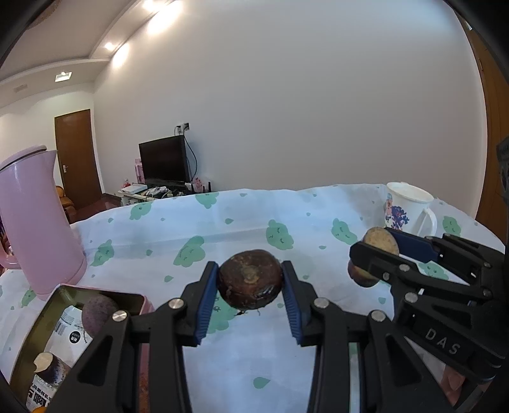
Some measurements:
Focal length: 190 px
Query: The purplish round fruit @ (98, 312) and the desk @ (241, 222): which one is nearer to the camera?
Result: purplish round fruit
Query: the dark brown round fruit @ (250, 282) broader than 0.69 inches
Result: Yep.
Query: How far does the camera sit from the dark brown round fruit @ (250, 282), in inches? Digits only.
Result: 3.9
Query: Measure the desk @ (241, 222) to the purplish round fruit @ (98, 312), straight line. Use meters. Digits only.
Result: 0.258
